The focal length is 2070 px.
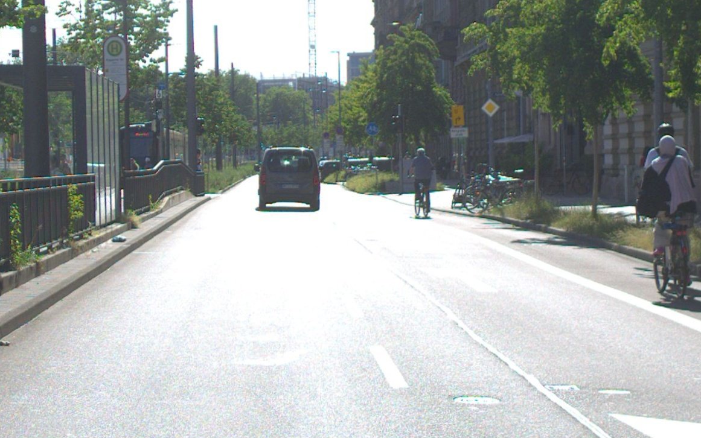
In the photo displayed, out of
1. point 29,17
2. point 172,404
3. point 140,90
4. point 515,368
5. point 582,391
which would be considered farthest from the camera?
point 140,90

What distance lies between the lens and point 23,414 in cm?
1212

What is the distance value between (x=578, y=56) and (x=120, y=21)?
10170 mm

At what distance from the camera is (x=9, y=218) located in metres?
20.7

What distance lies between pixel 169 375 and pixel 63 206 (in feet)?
37.9

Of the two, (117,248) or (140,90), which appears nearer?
(117,248)

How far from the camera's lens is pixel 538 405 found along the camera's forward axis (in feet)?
42.8

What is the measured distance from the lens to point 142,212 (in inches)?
1572

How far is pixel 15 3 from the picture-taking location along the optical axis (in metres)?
25.5

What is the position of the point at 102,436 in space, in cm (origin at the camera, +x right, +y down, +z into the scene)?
(-136, 118, 1131)

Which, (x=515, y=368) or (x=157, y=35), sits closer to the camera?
(x=515, y=368)

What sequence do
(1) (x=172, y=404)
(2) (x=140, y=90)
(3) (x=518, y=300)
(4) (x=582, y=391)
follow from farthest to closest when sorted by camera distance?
1. (2) (x=140, y=90)
2. (3) (x=518, y=300)
3. (4) (x=582, y=391)
4. (1) (x=172, y=404)

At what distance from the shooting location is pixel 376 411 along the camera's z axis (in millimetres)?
12539

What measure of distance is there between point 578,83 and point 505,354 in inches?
1121

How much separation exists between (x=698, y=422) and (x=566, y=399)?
1057 millimetres

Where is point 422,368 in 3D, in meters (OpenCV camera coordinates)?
(0.53, 1.08, 15.17)

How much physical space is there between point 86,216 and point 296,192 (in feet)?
101

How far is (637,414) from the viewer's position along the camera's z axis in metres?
12.7

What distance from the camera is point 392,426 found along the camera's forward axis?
1197 centimetres

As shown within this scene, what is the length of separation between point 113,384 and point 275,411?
1.79 meters

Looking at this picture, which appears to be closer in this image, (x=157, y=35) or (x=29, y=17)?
(x=29, y=17)

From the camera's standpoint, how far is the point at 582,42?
43.4 meters

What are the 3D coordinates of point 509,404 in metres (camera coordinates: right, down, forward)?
(1.01, 1.18, 13.25)
